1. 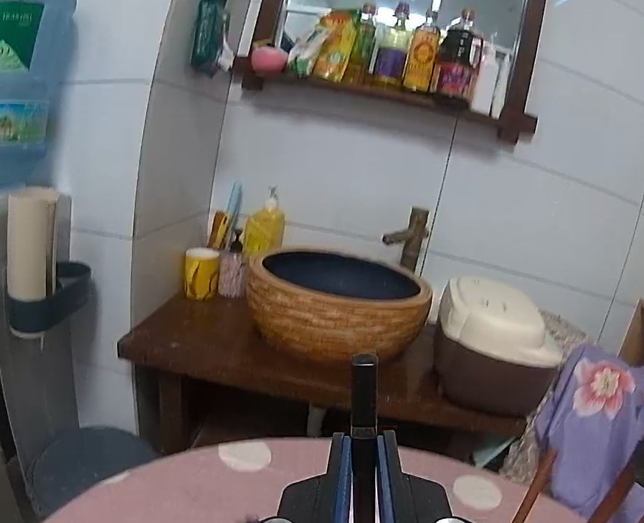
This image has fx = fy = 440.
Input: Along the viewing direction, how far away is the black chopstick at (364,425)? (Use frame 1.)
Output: The camera is 11.1 cm from the black chopstick at (364,425).
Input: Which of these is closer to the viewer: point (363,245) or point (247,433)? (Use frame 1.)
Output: The closer one is point (247,433).
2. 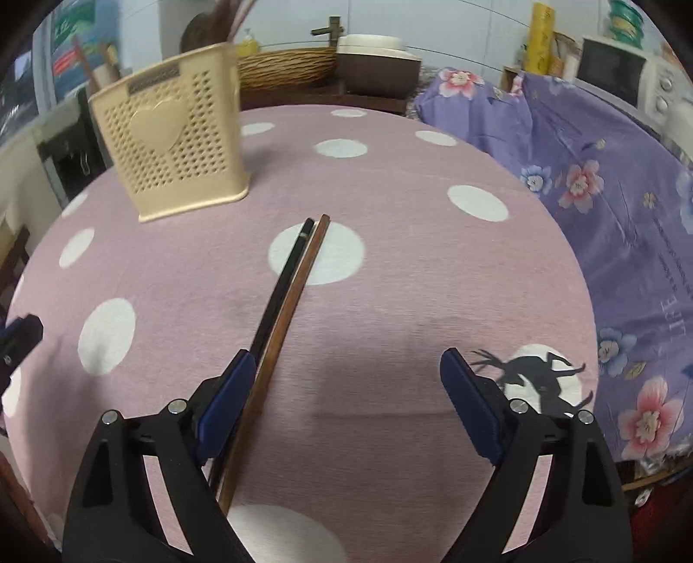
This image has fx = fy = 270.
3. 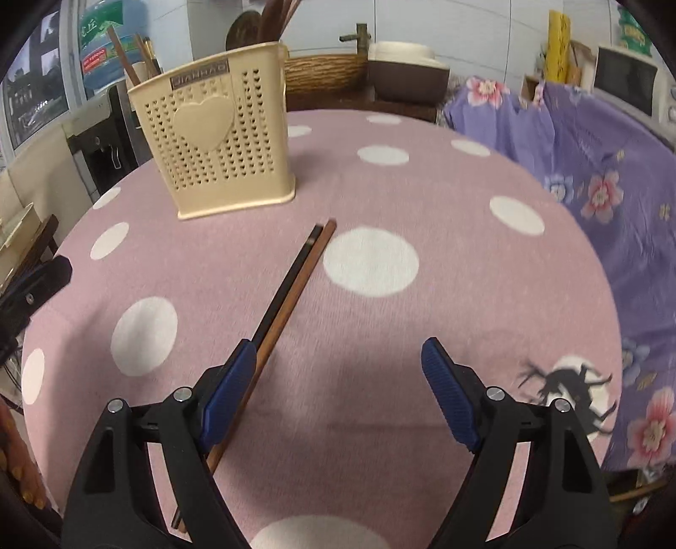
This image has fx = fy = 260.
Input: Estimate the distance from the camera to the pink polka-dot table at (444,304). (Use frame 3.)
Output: It's 16.2 cm away.
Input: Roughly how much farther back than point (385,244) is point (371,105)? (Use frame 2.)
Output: It's 40.6 cm deeper.
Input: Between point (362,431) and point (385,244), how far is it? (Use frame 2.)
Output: Straight line: 13.7 cm.
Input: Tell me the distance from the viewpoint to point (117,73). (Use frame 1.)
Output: About 71.8 cm.
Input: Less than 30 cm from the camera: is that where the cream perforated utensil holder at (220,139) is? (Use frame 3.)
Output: Yes
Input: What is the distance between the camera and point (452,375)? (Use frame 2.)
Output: The depth is 9.8 cm.
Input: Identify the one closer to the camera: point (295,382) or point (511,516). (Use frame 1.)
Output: Should be point (511,516).
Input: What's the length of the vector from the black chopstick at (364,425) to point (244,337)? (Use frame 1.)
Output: Roughly 78.7 cm.
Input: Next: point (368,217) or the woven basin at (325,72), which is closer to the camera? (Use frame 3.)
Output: Point (368,217) is closest.
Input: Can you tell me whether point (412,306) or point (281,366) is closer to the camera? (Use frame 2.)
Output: Should be point (281,366).
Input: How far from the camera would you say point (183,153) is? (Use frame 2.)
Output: It's about 18.7 cm away.
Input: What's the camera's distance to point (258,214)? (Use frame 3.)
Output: The camera is 23.7 cm from point (258,214).
